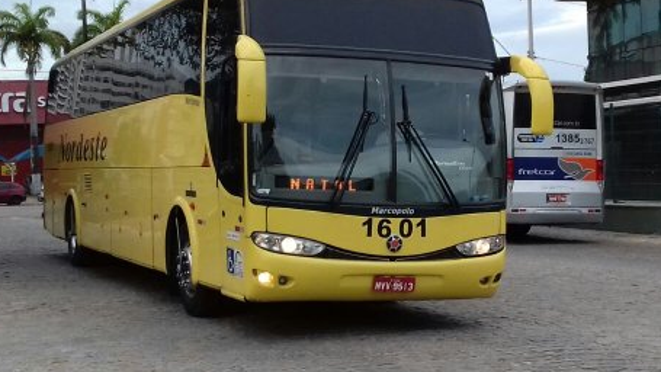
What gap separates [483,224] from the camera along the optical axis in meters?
8.41

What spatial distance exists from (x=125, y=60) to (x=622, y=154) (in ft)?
43.0

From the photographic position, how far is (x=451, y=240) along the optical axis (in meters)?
8.23

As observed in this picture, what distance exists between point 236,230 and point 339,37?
1.90 metres

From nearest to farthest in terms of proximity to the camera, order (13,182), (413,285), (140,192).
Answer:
(413,285)
(140,192)
(13,182)

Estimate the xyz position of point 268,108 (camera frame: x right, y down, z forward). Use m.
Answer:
(-0.52, -0.65, 8.03)

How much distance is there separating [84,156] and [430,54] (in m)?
7.40

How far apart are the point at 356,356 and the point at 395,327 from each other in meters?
1.46

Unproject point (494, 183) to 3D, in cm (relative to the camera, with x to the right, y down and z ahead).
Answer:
(147, -2, 850)

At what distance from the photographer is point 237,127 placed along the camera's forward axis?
8167 mm

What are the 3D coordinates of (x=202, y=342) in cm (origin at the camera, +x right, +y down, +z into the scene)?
(-110, 134, 831)

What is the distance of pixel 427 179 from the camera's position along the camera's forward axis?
26.8 feet

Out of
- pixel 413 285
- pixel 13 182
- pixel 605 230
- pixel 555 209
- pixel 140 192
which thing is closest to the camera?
pixel 413 285

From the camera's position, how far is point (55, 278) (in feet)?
44.9

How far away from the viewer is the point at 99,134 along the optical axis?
13.3 m

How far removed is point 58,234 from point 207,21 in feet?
27.4

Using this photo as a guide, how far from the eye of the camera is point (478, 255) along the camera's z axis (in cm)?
839

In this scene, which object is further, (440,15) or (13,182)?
(13,182)

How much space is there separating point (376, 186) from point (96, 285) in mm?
6033

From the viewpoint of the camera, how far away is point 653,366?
271 inches

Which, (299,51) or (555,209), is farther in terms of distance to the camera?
(555,209)

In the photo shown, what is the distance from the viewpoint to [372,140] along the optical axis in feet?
26.5
